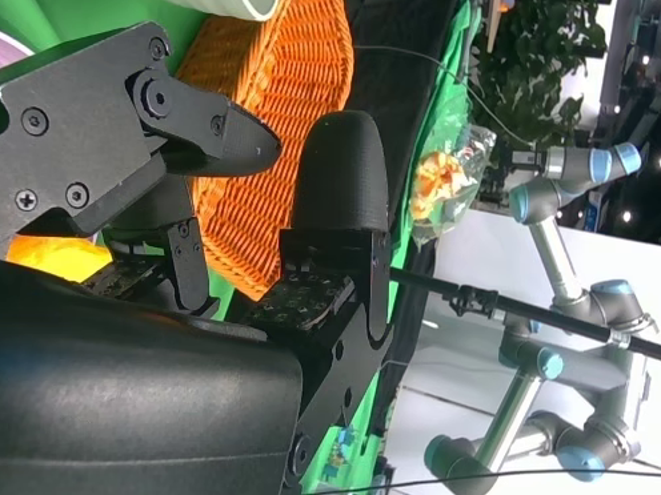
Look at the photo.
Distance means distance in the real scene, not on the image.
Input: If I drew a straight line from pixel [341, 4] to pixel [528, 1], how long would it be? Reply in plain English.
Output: Best guess: 444.1 cm.
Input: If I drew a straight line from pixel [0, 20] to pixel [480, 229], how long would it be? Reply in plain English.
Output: Best guess: 193.2 cm.
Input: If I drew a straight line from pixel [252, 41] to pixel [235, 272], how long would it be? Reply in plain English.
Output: Best guess: 17.3 cm.
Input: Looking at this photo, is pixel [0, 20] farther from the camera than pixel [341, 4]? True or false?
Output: False.
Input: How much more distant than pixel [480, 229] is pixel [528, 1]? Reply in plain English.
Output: That's about 219.5 cm.
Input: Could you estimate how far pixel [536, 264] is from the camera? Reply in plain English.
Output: 195.6 cm.
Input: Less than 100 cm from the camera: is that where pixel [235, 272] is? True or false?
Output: True.
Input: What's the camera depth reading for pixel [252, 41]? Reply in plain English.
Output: Looks like 35.9 cm.
